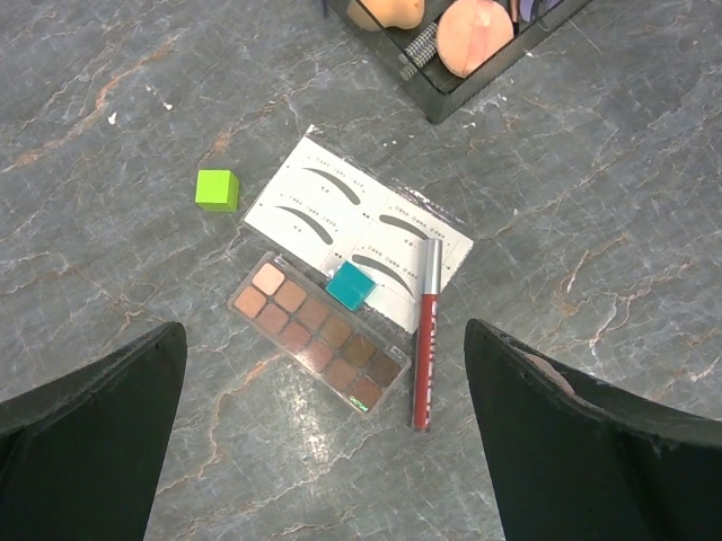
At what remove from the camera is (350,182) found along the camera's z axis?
36.8cm

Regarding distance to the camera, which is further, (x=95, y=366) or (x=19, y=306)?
(x=19, y=306)

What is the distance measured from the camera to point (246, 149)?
37.6cm

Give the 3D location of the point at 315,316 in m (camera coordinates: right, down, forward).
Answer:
(-0.033, 0.033, 0.348)

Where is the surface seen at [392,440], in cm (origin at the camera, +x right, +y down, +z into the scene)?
(2.1, 11.7, 33.7)

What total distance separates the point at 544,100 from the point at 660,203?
4.38 inches

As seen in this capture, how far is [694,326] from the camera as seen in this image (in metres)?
0.345

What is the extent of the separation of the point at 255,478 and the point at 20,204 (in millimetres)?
285

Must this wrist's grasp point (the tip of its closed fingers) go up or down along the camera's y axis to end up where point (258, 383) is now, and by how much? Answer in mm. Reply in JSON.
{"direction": "down", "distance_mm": 62}

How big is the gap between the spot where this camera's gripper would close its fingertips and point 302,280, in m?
0.206

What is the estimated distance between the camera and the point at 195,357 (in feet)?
1.148

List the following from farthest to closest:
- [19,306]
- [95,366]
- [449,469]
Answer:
[19,306] > [449,469] > [95,366]

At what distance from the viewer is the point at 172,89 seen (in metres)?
0.386

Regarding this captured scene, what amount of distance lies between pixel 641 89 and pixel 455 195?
16.1 cm

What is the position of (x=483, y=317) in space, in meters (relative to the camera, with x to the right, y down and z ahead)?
(0.085, 0.033, 0.350)

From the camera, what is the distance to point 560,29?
0.386m

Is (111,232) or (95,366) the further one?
(111,232)

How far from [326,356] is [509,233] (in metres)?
0.158

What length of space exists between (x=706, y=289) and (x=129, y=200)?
0.427 metres

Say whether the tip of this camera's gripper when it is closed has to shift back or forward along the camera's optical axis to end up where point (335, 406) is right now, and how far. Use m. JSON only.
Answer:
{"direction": "forward", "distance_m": 0.193}

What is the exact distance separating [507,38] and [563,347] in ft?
0.753

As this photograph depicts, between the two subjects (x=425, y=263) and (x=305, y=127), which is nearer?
(x=425, y=263)

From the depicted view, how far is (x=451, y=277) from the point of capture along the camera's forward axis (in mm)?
355

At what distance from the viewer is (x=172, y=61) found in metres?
0.391

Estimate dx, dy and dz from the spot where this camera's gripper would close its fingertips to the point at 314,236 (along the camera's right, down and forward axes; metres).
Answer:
(-0.023, -0.045, 0.213)

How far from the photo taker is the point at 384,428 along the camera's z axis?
33.8 centimetres

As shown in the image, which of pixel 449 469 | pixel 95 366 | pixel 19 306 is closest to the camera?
pixel 95 366
